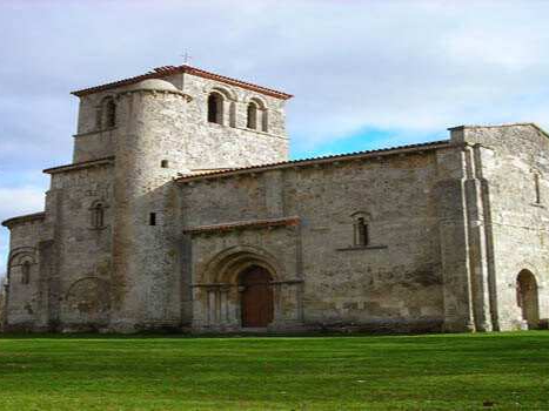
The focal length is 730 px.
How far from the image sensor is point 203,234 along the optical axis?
90.3ft

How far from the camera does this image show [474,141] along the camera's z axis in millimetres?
23974

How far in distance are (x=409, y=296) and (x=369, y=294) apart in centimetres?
137

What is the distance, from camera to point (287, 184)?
26.7 metres

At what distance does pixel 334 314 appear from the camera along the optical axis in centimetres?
2476

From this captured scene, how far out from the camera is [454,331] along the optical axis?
22369 mm

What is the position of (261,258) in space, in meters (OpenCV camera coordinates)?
(-0.47, 1.93, 26.42)

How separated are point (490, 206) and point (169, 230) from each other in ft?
39.8

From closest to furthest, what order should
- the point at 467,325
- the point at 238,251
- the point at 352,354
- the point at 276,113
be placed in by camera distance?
the point at 352,354 < the point at 467,325 < the point at 238,251 < the point at 276,113

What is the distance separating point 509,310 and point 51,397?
57.6ft

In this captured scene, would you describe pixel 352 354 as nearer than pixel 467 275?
Yes

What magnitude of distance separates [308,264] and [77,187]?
38.7 feet

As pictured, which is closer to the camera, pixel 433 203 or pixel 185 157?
pixel 433 203

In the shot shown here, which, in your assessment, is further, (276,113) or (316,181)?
(276,113)

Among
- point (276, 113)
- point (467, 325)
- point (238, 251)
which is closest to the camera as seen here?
point (467, 325)

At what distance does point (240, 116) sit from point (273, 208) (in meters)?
8.20

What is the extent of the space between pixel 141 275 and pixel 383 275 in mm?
9346

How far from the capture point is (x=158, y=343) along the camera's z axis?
1992 cm

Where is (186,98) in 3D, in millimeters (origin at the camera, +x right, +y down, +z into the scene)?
(-3679, -4487, 30593)

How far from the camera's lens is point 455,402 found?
8016mm

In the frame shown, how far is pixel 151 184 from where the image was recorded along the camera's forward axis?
28.6 metres

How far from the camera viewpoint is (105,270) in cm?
3018

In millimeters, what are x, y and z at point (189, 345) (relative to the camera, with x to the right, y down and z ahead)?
(-2144, 3557, 18571)
